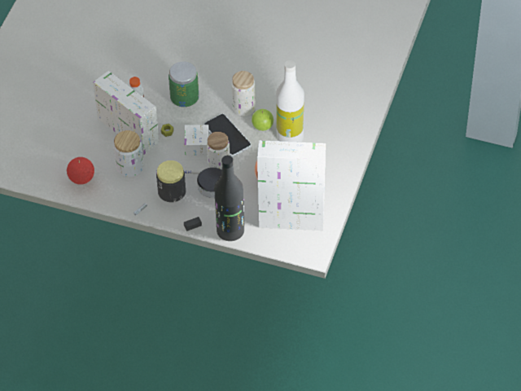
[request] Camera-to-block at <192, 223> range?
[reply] Approx. 15.8 feet.
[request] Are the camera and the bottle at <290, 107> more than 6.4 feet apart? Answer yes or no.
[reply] Yes.
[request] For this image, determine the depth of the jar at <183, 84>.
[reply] Approx. 16.5 feet.
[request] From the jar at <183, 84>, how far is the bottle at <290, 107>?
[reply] Approx. 1.1 feet.
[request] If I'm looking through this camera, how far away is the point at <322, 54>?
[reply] Approx. 17.1 feet.
